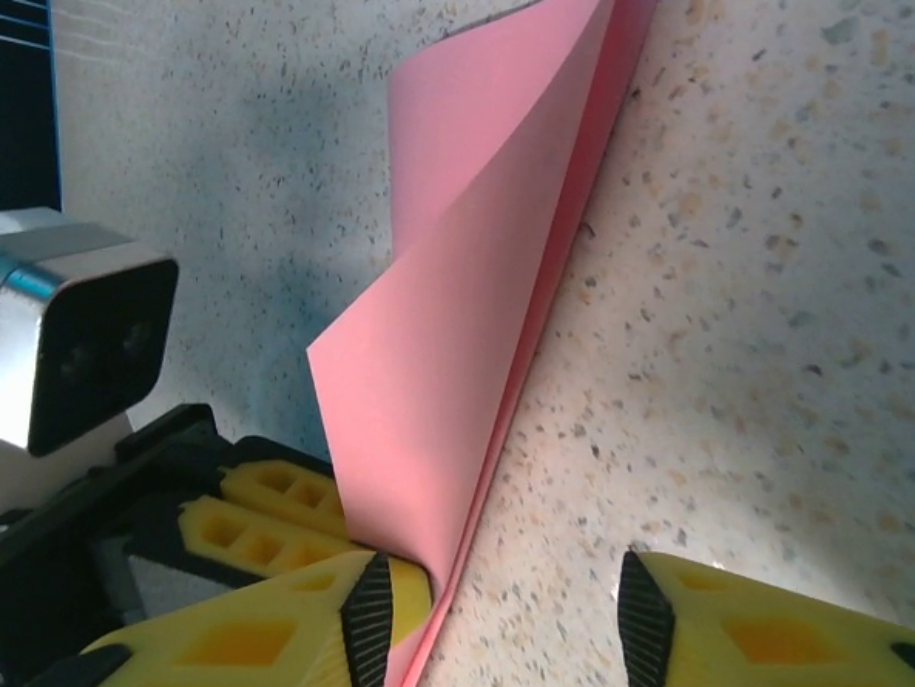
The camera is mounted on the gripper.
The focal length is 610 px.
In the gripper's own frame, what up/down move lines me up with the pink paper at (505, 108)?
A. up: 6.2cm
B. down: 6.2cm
A.
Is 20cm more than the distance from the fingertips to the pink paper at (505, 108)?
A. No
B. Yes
B.
